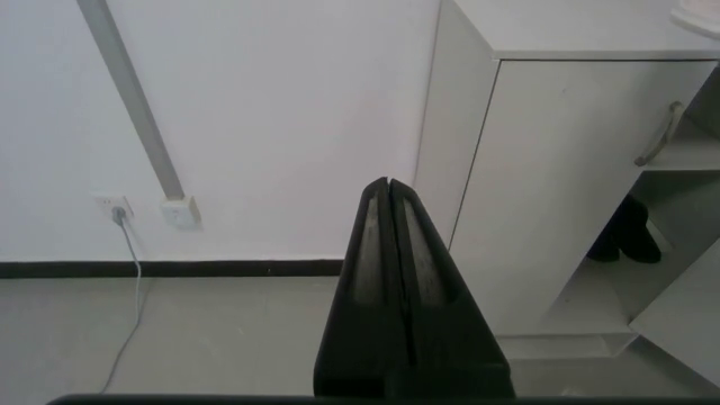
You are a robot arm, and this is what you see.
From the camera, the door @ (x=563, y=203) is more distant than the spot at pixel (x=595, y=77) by 0.126m.
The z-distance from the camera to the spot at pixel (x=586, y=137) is 0.413m.
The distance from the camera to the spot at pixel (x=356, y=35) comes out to 0.587m.
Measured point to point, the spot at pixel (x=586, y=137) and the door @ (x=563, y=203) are 0.105m apart.
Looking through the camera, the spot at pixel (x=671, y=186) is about 0.687m away.
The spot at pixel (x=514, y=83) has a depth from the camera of 0.360m.
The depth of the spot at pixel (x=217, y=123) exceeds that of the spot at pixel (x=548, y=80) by 0.326m.
